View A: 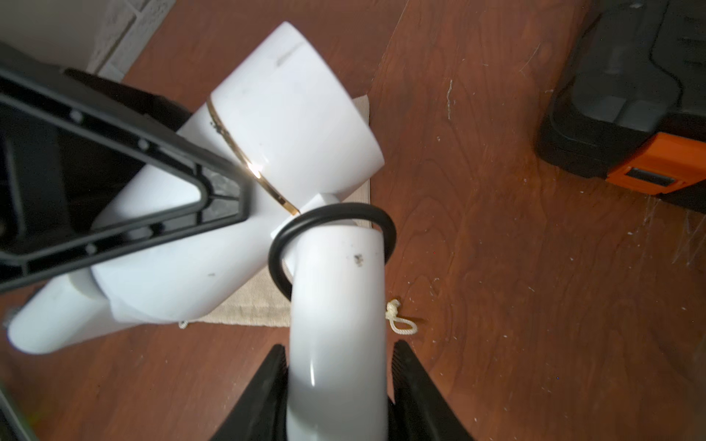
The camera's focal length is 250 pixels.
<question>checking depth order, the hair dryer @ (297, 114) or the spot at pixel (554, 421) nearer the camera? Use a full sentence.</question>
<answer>Out of the hair dryer @ (297, 114) and the spot at pixel (554, 421), closest to the camera is the hair dryer @ (297, 114).</answer>
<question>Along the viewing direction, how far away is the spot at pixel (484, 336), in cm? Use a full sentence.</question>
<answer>In camera coordinates, the spot at pixel (484, 336) has a depth of 20.3 centimeters.</answer>
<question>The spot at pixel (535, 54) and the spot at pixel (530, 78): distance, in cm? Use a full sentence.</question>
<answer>The straight-line distance between the spot at pixel (535, 54) and the spot at pixel (530, 78) is 3.1 centimeters.</answer>
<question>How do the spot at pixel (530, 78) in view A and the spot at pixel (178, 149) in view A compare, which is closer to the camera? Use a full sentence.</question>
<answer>Depth-wise, of the spot at pixel (530, 78) in view A and the spot at pixel (178, 149) in view A, the nearer is the spot at pixel (178, 149) in view A.</answer>
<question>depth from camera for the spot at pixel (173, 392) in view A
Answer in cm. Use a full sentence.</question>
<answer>Looking through the camera, the spot at pixel (173, 392) in view A is about 26.1 centimeters away.</answer>
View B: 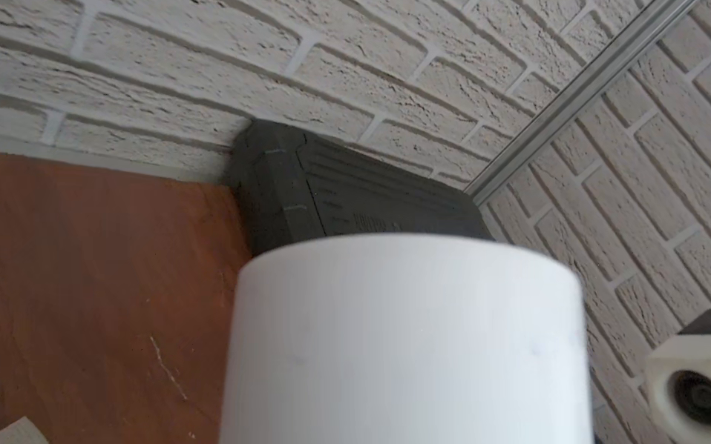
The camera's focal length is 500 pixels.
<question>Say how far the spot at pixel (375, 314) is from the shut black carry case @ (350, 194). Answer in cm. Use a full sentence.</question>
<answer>Taking depth into account, the spot at pixel (375, 314) and the shut black carry case @ (350, 194) are 46.5 centimeters apart.</answer>
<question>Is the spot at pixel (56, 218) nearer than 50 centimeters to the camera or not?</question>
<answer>yes</answer>
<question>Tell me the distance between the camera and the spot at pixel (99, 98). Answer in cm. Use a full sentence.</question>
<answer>The camera depth at the spot at pixel (99, 98) is 44.9 centimeters.</answer>
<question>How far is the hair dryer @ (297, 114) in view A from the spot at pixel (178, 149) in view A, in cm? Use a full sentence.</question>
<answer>A straight line from the hair dryer @ (297, 114) in view A to the spot at pixel (178, 149) in view A would be 4.1 centimeters long.</answer>
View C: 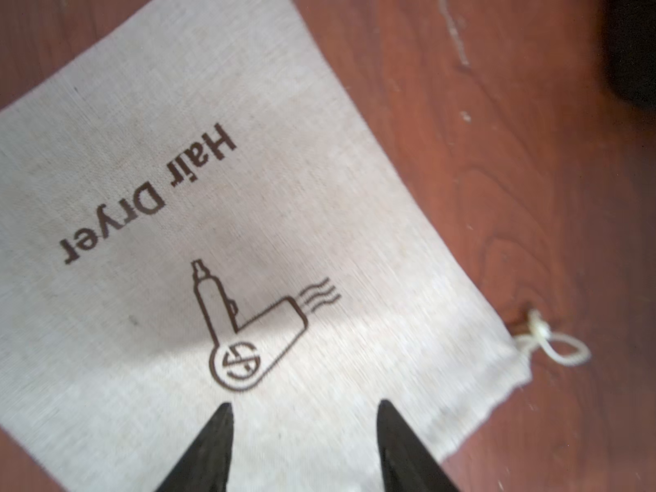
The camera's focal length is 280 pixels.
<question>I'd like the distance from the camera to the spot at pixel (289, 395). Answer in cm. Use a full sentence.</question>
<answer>The spot at pixel (289, 395) has a depth from the camera of 13.8 centimeters.</answer>
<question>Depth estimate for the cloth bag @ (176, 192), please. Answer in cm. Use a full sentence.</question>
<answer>The cloth bag @ (176, 192) lies at roughly 12.6 centimeters from the camera.</answer>
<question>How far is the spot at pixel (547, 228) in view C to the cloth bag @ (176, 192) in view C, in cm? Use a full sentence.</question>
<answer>Taking depth into account, the spot at pixel (547, 228) in view C and the cloth bag @ (176, 192) in view C are 20.3 centimeters apart.</answer>
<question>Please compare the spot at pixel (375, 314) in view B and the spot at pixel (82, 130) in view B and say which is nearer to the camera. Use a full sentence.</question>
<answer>In the comparison between the spot at pixel (375, 314) in view B and the spot at pixel (82, 130) in view B, the closer to the camera is the spot at pixel (375, 314) in view B.</answer>
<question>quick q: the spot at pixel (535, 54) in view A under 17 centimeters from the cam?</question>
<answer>no</answer>
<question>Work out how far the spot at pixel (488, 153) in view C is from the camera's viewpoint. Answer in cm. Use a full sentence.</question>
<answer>The distance from the camera to the spot at pixel (488, 153) in view C is 16.1 centimeters.</answer>
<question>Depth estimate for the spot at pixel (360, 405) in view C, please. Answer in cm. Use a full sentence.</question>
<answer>Seen from the camera, the spot at pixel (360, 405) in view C lies at a depth of 14.6 centimeters.</answer>
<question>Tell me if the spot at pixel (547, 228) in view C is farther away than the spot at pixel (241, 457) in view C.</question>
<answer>yes</answer>
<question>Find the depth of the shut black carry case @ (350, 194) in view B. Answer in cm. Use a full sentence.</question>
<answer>The range from the camera to the shut black carry case @ (350, 194) in view B is 53.2 centimeters.</answer>
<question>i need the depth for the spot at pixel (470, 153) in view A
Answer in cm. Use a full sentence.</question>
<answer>The spot at pixel (470, 153) in view A lies at roughly 25.2 centimeters from the camera.</answer>
